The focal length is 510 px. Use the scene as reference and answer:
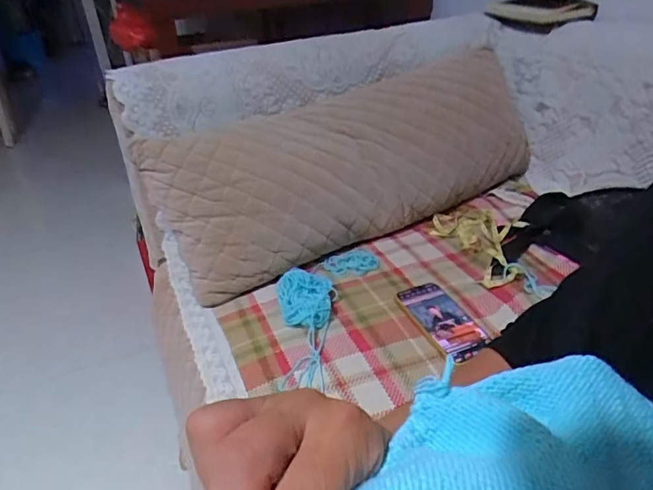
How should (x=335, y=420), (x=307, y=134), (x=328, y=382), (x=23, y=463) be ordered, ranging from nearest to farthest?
(x=335, y=420) < (x=328, y=382) < (x=307, y=134) < (x=23, y=463)

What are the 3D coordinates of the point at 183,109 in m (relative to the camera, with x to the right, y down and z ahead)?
(-0.258, -0.245, 0.919)

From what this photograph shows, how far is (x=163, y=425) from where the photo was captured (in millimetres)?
1113

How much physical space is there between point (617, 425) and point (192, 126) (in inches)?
33.78

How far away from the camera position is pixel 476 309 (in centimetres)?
75.4

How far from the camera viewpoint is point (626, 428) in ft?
0.716

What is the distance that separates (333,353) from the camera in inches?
26.48

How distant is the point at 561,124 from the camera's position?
107.8 centimetres

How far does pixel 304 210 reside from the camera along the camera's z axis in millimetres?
826

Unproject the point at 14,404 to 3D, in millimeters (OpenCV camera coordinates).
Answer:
(-692, 355, 1129)

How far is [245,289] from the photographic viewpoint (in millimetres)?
788

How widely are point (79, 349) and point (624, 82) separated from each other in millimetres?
1331

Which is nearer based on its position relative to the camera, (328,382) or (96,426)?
(328,382)

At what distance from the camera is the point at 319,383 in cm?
63.5

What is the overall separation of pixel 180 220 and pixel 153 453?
0.580m

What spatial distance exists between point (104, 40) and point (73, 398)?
1.794m

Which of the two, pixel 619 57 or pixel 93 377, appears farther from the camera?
pixel 93 377

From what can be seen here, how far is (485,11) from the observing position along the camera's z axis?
1.184 m

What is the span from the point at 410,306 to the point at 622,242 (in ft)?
1.333

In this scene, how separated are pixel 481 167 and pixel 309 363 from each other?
614mm

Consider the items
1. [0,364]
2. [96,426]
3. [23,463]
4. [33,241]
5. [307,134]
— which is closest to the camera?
[307,134]

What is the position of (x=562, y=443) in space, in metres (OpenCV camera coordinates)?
(0.100, 0.084, 0.215)

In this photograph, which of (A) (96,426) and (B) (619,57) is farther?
(A) (96,426)
